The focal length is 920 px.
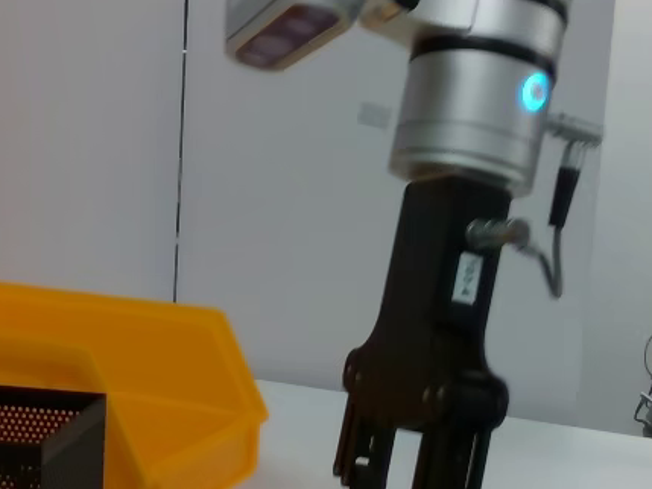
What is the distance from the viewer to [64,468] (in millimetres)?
349

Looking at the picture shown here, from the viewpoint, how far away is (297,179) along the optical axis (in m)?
0.884

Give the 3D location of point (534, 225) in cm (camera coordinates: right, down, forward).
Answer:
(18.5, -1.7, 83.4)

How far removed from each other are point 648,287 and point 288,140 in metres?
1.779

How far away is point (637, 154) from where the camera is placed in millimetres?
2404

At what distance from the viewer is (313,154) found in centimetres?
87.8

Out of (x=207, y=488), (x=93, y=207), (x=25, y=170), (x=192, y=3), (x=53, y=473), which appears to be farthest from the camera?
(x=192, y=3)

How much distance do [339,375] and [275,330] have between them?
0.077 m

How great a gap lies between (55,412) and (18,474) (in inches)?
2.71

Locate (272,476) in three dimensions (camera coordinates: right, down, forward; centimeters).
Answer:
(-3.6, 15.9, 62.8)

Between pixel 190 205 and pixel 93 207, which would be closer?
pixel 93 207

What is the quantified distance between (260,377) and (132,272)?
164 mm

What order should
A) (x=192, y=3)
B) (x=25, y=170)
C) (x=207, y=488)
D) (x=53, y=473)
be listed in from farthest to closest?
(x=192, y=3) > (x=25, y=170) > (x=207, y=488) > (x=53, y=473)

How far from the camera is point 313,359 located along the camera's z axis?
895mm

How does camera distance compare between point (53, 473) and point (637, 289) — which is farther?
point (637, 289)

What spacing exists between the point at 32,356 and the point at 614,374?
223.4 cm

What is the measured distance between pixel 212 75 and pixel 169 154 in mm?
87

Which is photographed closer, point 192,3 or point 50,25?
point 50,25

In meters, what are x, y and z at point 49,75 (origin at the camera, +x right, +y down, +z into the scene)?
(-0.214, -0.131, 0.720)

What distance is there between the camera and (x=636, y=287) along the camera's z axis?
7.984 feet

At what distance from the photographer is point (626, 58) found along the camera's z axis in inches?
94.32

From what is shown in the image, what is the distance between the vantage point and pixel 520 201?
2.739 ft

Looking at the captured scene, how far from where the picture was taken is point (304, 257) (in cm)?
88.9
